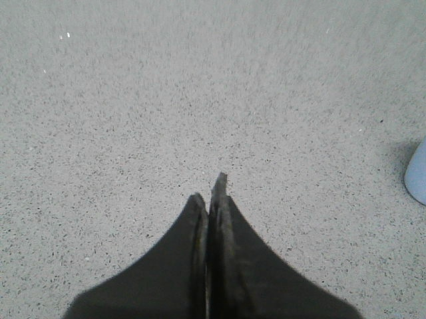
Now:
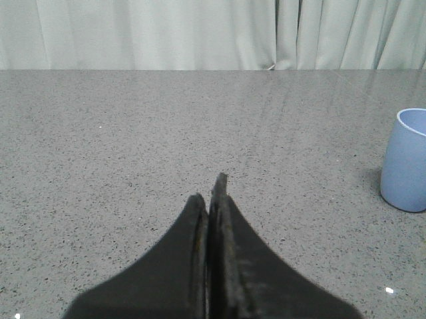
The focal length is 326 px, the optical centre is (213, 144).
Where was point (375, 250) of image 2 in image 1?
[387, 261]
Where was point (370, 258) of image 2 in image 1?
[381, 273]
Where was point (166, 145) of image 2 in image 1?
[161, 108]
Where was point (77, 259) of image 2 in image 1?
[69, 278]
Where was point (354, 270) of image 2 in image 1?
[362, 289]
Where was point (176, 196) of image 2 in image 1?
[173, 188]
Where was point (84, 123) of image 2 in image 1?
[64, 74]
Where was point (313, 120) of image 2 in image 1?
[338, 64]
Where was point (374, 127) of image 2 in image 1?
[409, 74]
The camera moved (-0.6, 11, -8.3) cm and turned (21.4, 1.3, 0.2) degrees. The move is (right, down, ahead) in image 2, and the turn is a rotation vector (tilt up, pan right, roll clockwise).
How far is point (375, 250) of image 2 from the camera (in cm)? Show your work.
Same point in image 1: (387, 261)
Lens distortion: small
With the camera's turn undone = (387, 261) rotated by (-21.4, -1.3, -0.2) degrees = (420, 425)
Parallax in y = 425 - 250 = 175 px
Pixels from centre = 425 - 144 = 281 px
Depth = (focal length × move down - pixels from centre × move ahead) / parallax = (326 × 11 - 281 × (-8.3)) / 175 = (3586 - (-2332.3)) / 175 = 5918.3 / 175 = 33.8 cm
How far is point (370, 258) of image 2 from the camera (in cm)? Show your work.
Same point in image 1: (381, 273)
Lens distortion: small
With the camera's turn undone = (381, 273) rotated by (-21.4, -1.3, -0.2) degrees = (416, 444)
Parallax in y = 444 - 258 = 186 px
Pixels from centre = 444 - 144 = 300 px
Depth = (focal length × move down - pixels from centre × move ahead) / parallax = (326 × 11 - 300 × (-8.3)) / 186 = (3586 - (-2490)) / 186 = 6076 / 186 = 32.7 cm
